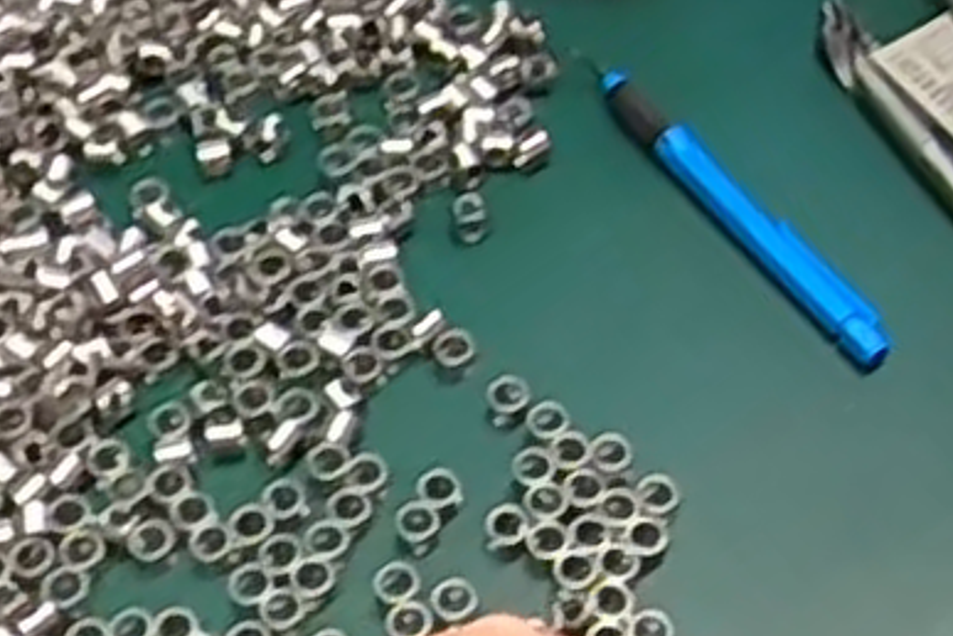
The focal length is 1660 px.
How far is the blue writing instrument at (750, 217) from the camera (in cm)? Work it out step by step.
Opposite edges: (598, 72), (885, 359)
Real size ≈ 11.0 cm
Size in the image = sqrt((885 - 598)^2 + (359 - 72)^2) = 406 px
Distance = focal length * real size / size in the image = 1660 * 11.0 / 406 = 45.0 cm
